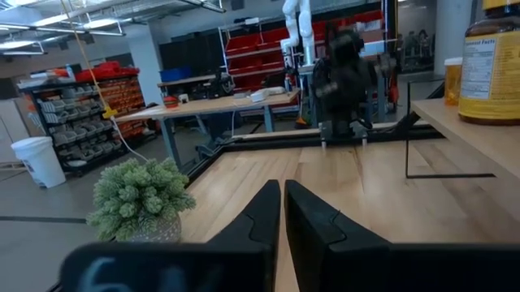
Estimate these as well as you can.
> What is the separation between the fingertips and the bottle near column 490, row 92? Roughly is fine.
312mm
> Camera view: the plant left or right of the gripper?
Left
> How far in front of the end effector tip, along its axis, is the plant? Roughly is fine.
219mm
